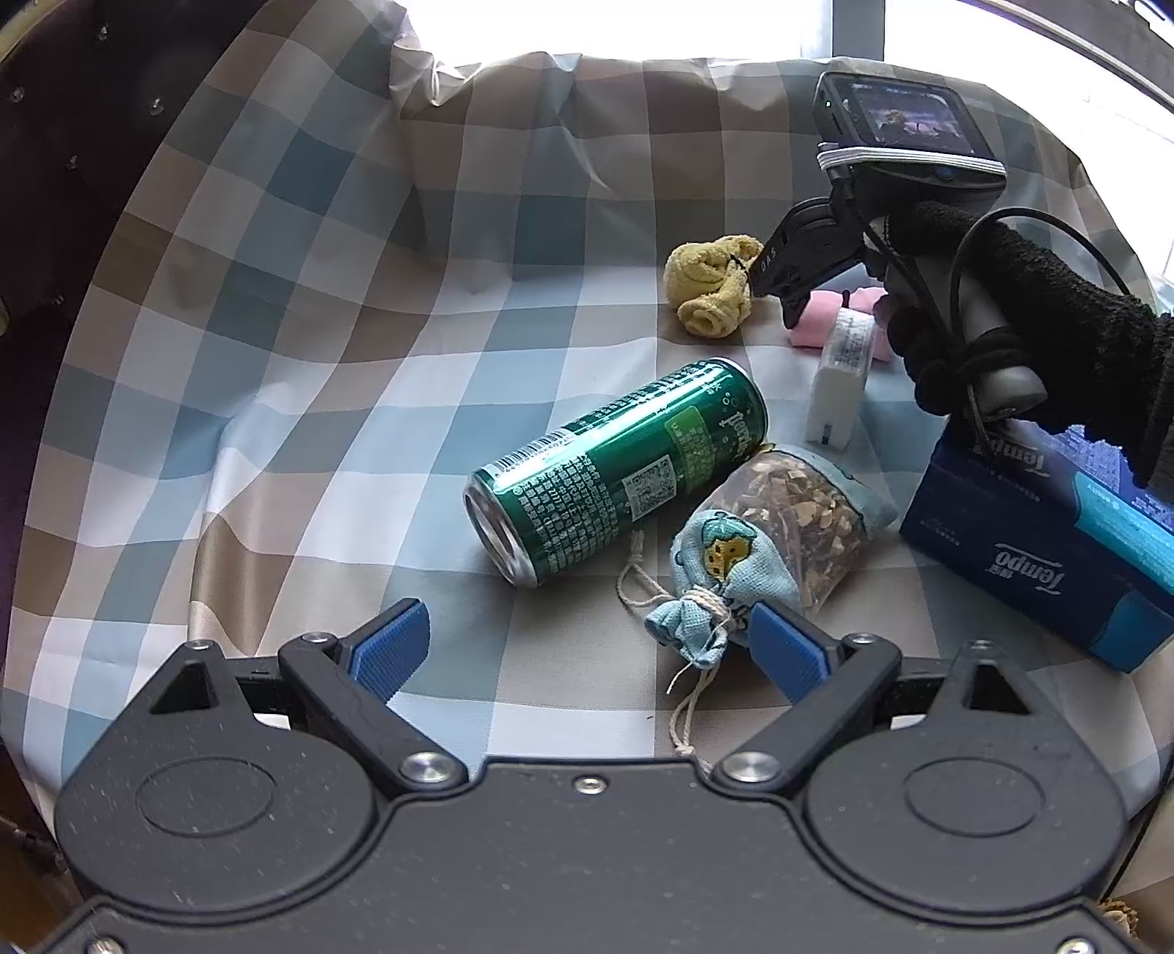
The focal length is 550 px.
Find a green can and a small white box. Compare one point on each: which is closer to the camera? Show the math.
Green can: at (548, 505), depth ≈ 21.6 cm
Small white box: at (837, 389), depth ≈ 26.8 cm
Depths: 21.6 < 26.8
Closer to the camera: green can
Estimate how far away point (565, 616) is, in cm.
23.2
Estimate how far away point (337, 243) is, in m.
0.41
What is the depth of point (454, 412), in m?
0.34
